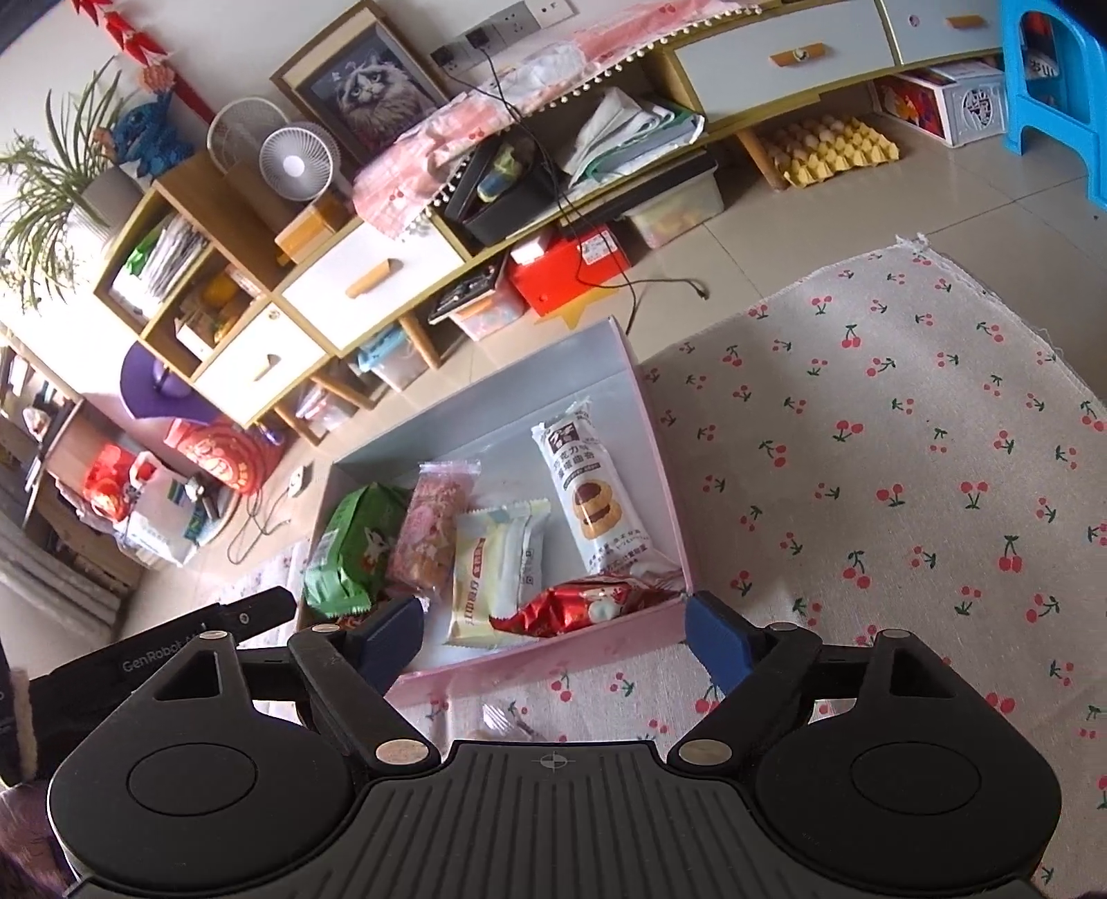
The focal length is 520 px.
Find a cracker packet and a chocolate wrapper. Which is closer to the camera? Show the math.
Cracker packet: at (497, 566), depth: about 27.9 cm
Chocolate wrapper: at (571, 606), depth: about 20.6 cm
Depths: 20.6 < 27.9
Closer: chocolate wrapper
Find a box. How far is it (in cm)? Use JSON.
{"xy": [486, 422], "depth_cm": 36.6}
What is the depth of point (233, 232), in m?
0.85
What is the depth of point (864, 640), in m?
0.18
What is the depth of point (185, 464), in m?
1.44
